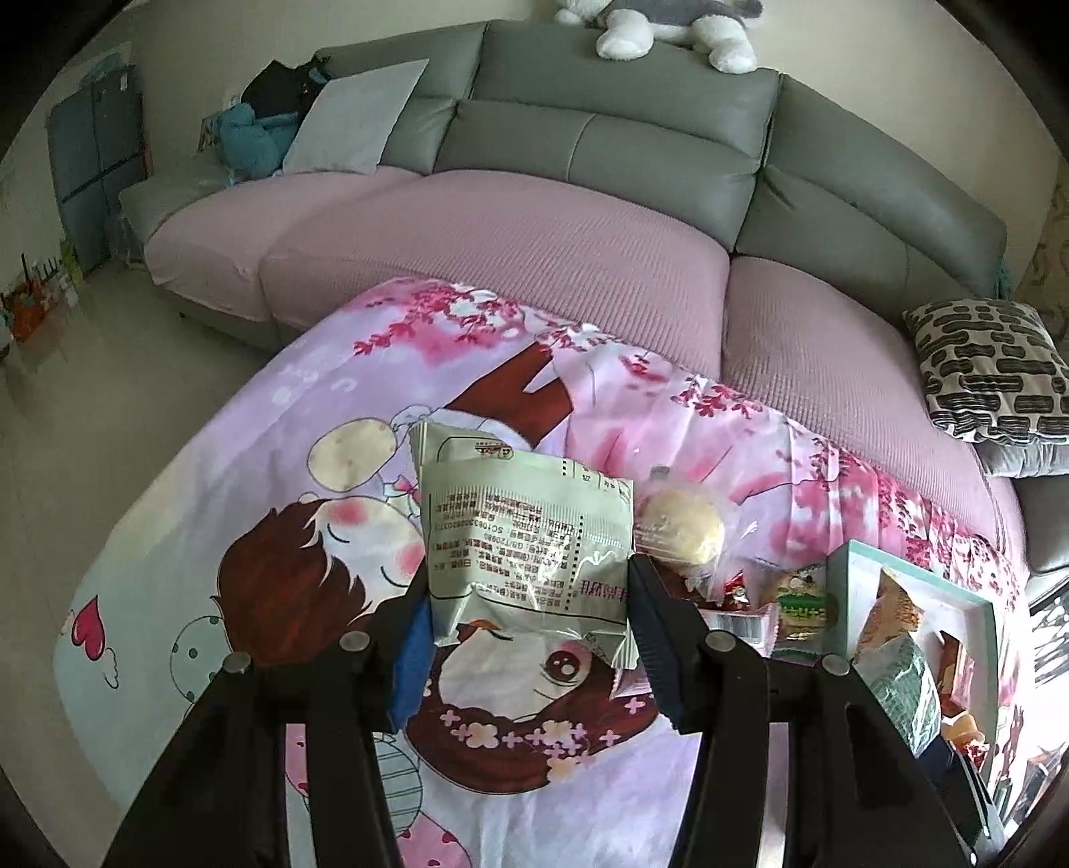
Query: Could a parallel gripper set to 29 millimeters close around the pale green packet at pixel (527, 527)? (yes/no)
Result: No
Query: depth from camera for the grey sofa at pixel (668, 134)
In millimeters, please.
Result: Its depth is about 683 millimeters.
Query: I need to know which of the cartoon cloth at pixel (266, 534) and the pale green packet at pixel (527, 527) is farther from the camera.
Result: The cartoon cloth is more distant.
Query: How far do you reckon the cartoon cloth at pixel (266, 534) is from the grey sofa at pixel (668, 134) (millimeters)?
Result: 1039 millimeters or so.
